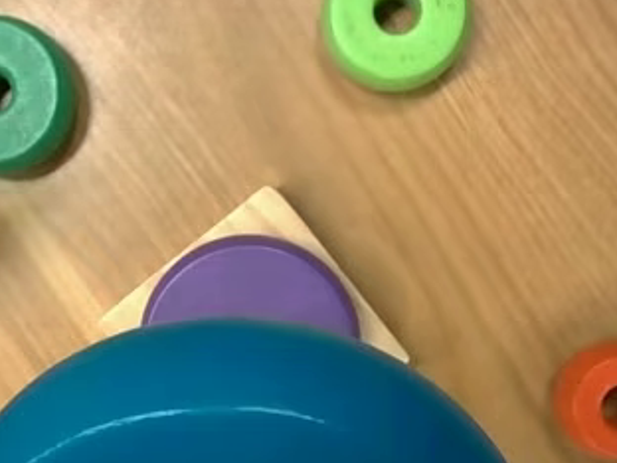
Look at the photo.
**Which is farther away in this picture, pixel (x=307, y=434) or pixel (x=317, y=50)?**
pixel (x=317, y=50)

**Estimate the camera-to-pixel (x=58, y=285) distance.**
approximately 11.7 inches

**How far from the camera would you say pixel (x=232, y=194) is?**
approximately 11.8 inches

